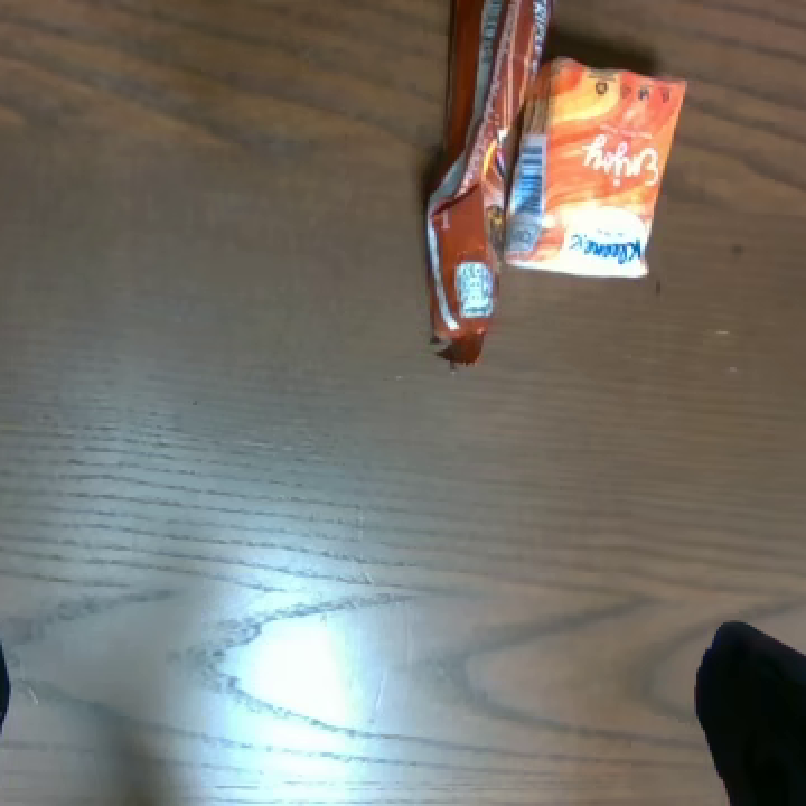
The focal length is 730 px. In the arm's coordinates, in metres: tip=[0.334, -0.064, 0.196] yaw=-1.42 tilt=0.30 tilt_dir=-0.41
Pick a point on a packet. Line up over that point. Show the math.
Packet: at (601, 115)
Spot straight below the gripper: (266, 386)
Gap right in the image ≈ 0.117 m
Gap up in the image ≈ 0.103 m
Image right, in the arm's axes = (cos(yaw), sin(yaw)) = (cos(-1.42), sin(-1.42)) = (0.150, -0.989)
Image up, in the arm's axes = (-sin(yaw), cos(yaw)) = (0.989, 0.150)
Move = gap right × image right + gap up × image up = 0.117 × (0.150, -0.989) + 0.103 × (0.989, 0.150) = (0.119, -0.100) m
Goal = tip + move = (0.334, -0.064) + (0.119, -0.100) = (0.453, -0.164) m
Distance to move = √(0.119² + (-0.100)²) = 0.155 m
Lined up before the move (within 0.02 m)? 0.155 ≥ 0.02, so no
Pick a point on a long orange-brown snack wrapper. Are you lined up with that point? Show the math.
Long orange-brown snack wrapper: at (471, 272)
Spot straight below the gripper: (266, 386)
Gap right in the image ≈ 0.069 m
Gap up in the image ≈ 0.047 m
Image right, in the arm's axes = (cos(yaw), sin(yaw)) = (cos(-1.42), sin(-1.42)) = (0.150, -0.989)
Image up, in the arm's axes = (-sin(yaw), cos(yaw)) = (0.989, 0.150)
Move = gap right × image right + gap up × image up = 0.069 × (0.150, -0.989) + 0.047 × (0.989, 0.150) = (0.057, -0.061) m
Goal = tip + move = (0.334, -0.064) + (0.057, -0.061) = (0.391, -0.125) m
Distance to move = √(0.057² + (-0.061)²) = 0.083 m
Lined up (within 0.02 m)? 0.083 ≥ 0.02, so no
